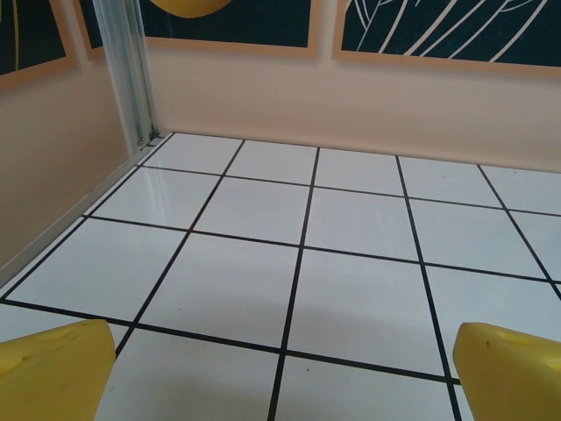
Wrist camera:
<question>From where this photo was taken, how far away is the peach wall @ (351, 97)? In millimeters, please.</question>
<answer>approx. 452 mm</answer>
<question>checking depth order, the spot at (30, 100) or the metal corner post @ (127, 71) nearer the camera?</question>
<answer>the spot at (30, 100)</answer>
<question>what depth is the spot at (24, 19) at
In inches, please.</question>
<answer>approx. 12.8 in</answer>
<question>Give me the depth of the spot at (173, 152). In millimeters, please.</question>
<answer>approx. 435 mm</answer>
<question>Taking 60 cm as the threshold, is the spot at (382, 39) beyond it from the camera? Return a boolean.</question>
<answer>false</answer>
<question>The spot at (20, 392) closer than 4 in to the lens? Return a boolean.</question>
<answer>true</answer>
